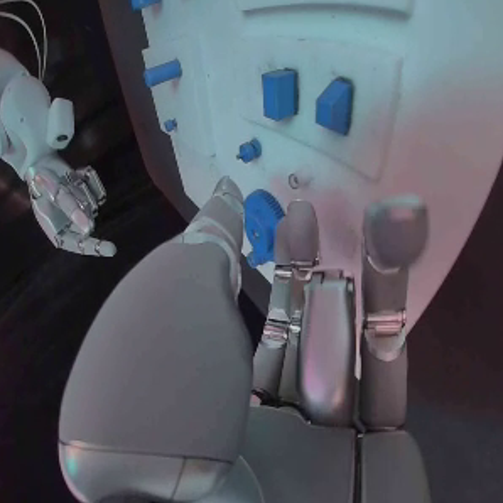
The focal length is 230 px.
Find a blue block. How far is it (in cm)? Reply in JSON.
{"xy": [279, 85], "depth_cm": 10.9}
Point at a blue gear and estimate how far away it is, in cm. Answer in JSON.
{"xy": [262, 210], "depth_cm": 19.4}
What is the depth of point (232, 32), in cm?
14.0
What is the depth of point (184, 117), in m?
0.244
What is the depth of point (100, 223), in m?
1.010
